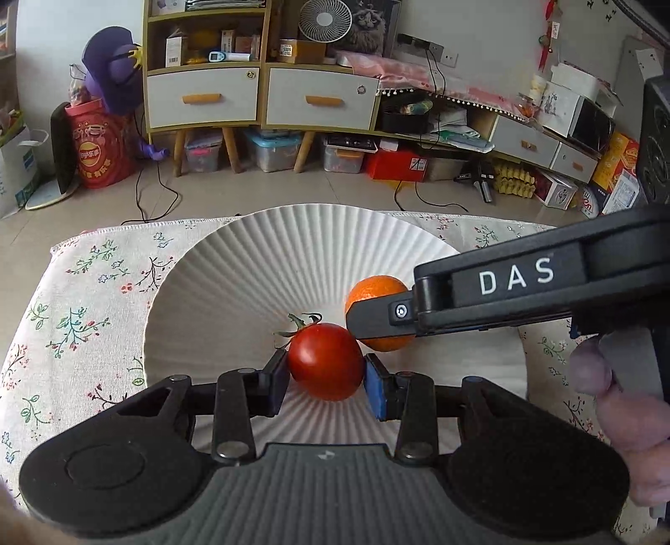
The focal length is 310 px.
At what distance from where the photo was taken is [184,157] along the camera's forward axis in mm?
957

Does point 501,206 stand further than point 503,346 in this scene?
Yes

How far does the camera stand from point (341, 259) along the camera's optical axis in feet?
0.714

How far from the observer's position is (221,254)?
18.8cm

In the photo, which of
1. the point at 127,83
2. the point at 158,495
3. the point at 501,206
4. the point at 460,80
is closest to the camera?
the point at 158,495

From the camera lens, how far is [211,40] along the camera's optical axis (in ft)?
2.440

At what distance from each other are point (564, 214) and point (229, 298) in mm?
1881

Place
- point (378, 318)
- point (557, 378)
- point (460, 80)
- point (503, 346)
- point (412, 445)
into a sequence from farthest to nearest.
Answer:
1. point (460, 80)
2. point (557, 378)
3. point (503, 346)
4. point (378, 318)
5. point (412, 445)

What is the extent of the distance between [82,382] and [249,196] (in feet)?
2.821

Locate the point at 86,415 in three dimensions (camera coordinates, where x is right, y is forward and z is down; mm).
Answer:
(-140, 131, 75)

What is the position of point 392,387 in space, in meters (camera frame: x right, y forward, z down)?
(0.023, 0.104, 0.035)

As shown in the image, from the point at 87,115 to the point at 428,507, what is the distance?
121.8cm

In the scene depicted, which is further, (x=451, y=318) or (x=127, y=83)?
(x=127, y=83)

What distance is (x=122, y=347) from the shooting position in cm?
16.8

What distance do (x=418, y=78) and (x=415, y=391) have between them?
112.9 centimetres

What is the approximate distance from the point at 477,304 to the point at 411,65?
1.194m

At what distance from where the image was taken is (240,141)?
1.003 m

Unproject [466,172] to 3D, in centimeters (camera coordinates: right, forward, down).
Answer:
(61.8, 120.9, -50.5)

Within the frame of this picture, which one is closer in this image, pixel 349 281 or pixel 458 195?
pixel 349 281

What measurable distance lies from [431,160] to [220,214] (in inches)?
32.77

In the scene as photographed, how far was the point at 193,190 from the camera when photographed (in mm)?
922

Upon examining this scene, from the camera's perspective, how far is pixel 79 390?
140 millimetres

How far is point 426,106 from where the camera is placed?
91.5 centimetres
